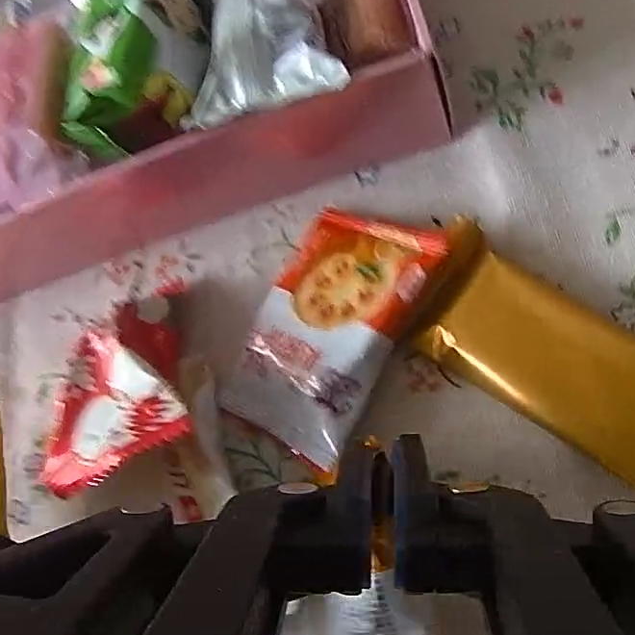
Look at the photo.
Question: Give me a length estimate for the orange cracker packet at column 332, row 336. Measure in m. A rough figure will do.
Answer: around 0.07 m

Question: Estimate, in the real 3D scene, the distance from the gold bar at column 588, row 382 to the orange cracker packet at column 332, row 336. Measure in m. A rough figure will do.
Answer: around 0.07 m

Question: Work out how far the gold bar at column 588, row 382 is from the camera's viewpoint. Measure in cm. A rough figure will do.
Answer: around 17 cm

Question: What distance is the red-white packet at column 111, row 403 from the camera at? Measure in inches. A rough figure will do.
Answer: around 7 in

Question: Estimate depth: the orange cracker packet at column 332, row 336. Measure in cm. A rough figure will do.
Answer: around 20 cm

